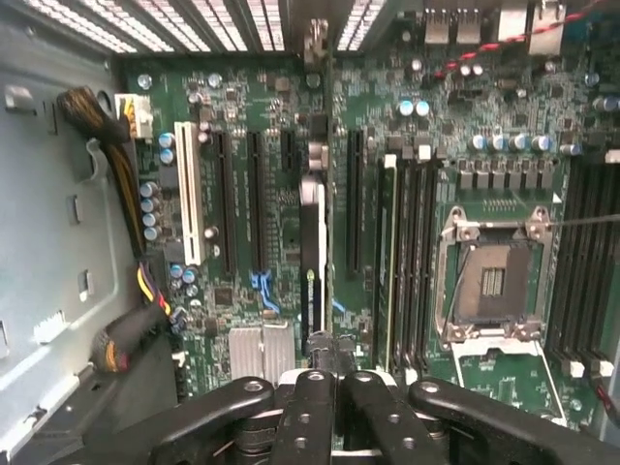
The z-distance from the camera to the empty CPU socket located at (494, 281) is 25.8 cm.
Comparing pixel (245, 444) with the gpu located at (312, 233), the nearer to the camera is pixel (245, 444).
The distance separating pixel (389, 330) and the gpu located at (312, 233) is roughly 12.3 cm.
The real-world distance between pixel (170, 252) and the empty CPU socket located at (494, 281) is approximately 21.7 cm.
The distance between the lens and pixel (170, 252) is 24.5 cm.
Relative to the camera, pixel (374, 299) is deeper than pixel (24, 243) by 10.7 cm.
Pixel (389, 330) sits 26.2 cm from the camera.
